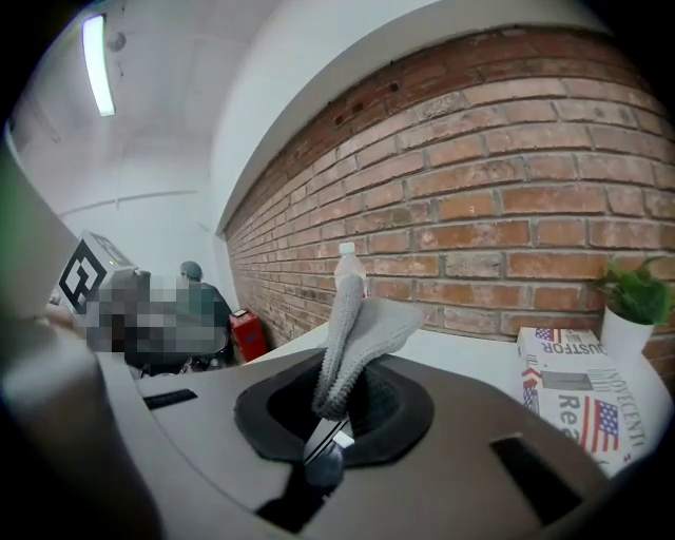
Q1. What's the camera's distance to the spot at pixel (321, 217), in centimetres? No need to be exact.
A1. 53 centimetres or so.

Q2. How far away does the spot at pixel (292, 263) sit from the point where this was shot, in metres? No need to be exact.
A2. I'd estimate 0.72 metres.

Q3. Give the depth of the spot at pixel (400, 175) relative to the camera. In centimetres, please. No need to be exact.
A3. Approximately 32 centimetres.

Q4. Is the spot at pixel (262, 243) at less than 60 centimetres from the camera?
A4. Nope

